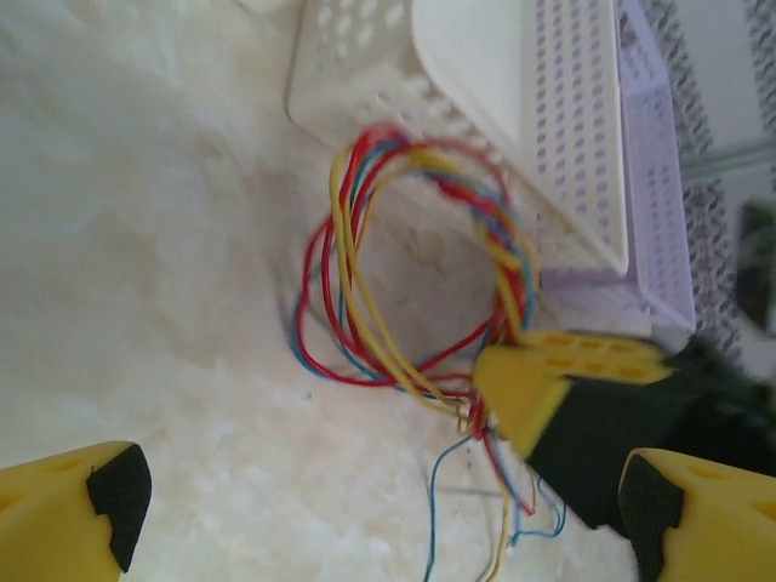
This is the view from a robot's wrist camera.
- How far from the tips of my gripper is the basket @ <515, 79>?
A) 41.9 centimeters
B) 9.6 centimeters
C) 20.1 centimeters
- A
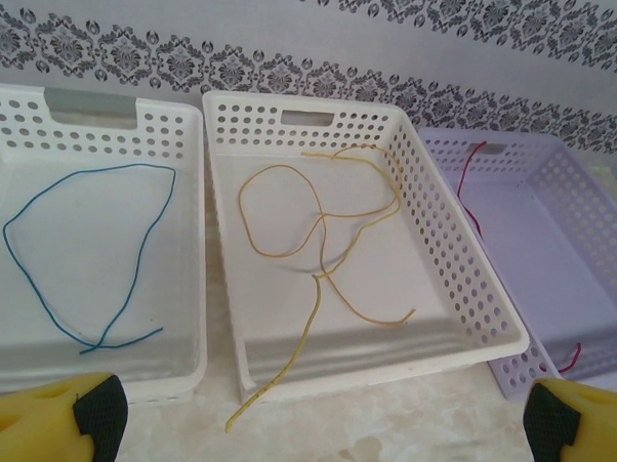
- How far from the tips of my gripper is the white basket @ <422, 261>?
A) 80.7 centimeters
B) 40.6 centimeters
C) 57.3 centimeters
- B
